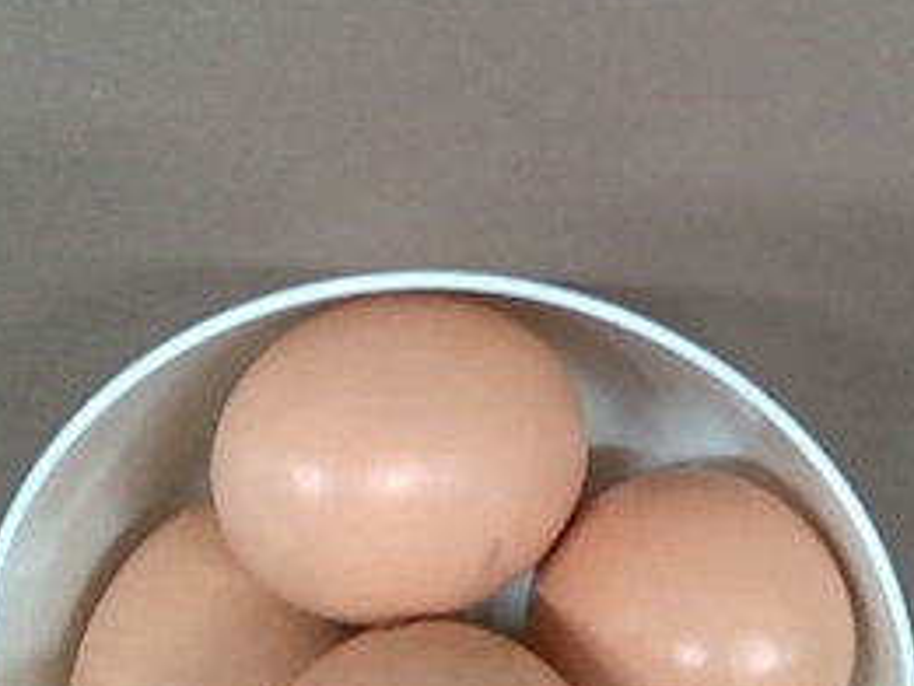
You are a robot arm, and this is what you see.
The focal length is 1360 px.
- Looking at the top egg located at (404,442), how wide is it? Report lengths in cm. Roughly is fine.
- roughly 5 cm
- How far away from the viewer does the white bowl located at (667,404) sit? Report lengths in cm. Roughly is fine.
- roughly 18 cm
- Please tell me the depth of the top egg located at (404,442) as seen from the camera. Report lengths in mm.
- roughly 155 mm
